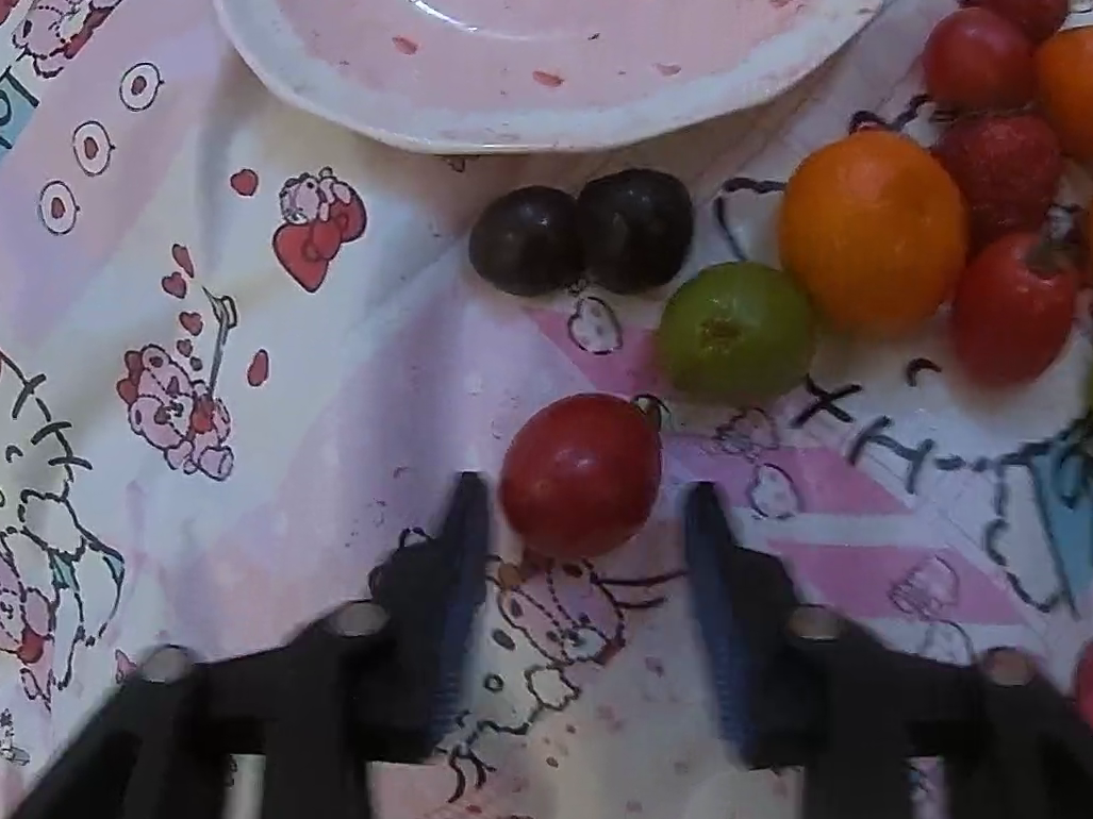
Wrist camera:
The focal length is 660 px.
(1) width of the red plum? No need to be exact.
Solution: Somewhere near 29 millimetres.
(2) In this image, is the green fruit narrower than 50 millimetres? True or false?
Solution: True
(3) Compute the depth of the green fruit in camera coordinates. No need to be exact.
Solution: I'd estimate 123 millimetres.
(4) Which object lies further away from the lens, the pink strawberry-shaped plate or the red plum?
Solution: The pink strawberry-shaped plate is further.
